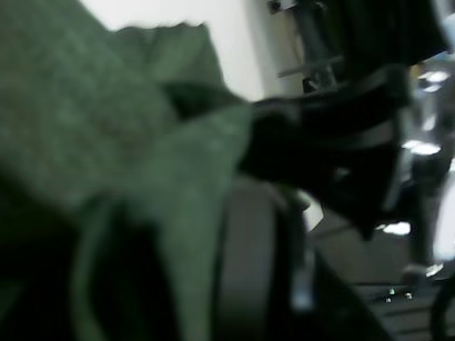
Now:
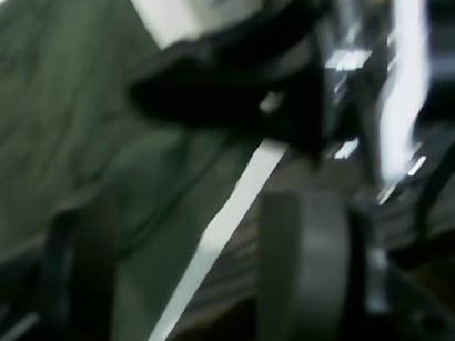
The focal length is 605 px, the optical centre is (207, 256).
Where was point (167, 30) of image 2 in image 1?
[240, 88]
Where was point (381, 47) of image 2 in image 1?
[451, 142]
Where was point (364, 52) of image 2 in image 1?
[436, 143]
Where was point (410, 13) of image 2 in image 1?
out of view
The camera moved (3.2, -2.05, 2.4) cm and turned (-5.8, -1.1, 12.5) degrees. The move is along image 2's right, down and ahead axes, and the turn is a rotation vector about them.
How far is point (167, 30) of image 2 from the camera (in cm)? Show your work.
In image 1: (240, 88)
Lens distortion: small
With the camera's turn undone = (240, 88) rotated by (5.8, 1.1, -12.5) degrees = (208, 16)
Shift in x = 208 - 167 = 41 px
Pixels from centre = 208 - 207 = 1 px
Depth = (focal length * move right - pixels from centre * move ahead) / shift = (605 * 3.2 - 1 * 2.4) / 41 = (1936 - 2.4) / 41 = 1933.6 / 41 = 47.2 cm
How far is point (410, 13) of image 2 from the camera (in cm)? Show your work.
In image 1: out of view, so can't triangulate
Depth ≈ 23.4 cm
